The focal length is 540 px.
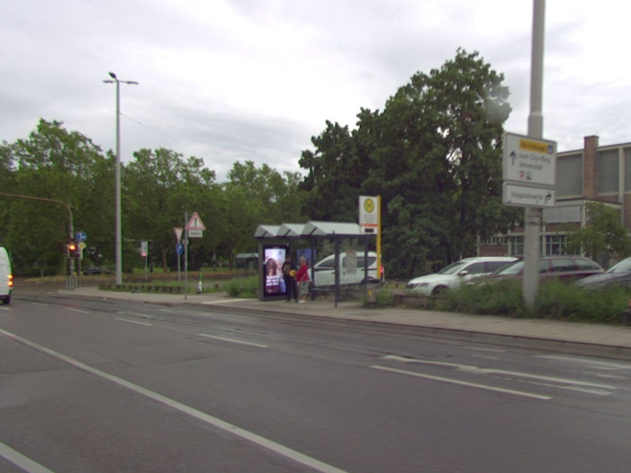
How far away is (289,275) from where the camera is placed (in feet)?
64.3

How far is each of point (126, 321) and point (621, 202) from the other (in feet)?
222

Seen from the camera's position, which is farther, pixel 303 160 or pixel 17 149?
pixel 17 149

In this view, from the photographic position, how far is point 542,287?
12902 millimetres

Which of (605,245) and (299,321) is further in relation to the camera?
(605,245)

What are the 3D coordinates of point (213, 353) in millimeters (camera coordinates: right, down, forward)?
(-1905, 2165, 10478)

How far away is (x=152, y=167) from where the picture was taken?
218 feet

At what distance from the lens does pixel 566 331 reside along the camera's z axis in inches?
404

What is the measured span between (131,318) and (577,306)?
14320mm

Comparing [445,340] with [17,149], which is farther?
[17,149]

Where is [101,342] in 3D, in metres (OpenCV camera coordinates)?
(-4.76, 2.34, 12.73)

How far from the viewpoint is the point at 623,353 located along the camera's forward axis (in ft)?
26.8

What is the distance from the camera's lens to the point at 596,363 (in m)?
8.36

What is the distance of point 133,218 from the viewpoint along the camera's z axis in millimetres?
63138

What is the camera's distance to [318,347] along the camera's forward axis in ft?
35.3

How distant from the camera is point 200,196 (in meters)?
67.0

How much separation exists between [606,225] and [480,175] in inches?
421

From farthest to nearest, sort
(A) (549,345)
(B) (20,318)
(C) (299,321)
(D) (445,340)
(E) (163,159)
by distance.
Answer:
(E) (163,159)
(B) (20,318)
(C) (299,321)
(D) (445,340)
(A) (549,345)

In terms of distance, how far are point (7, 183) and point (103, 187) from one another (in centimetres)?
808

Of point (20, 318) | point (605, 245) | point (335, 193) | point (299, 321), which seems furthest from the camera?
point (335, 193)

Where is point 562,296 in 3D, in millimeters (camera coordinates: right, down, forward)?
(5916, 1391, 12315)

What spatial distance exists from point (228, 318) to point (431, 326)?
8.48 m

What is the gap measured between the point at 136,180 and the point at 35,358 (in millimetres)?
55505
